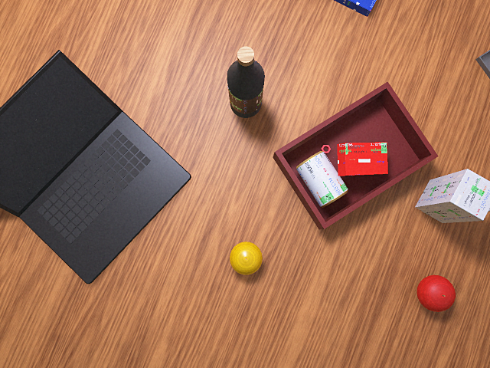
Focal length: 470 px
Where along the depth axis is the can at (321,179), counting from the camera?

1027 mm.

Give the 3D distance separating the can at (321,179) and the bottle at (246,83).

274 mm.

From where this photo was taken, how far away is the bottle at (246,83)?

906 mm.

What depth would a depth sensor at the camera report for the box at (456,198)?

907 mm.

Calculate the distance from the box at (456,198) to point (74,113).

815 mm.

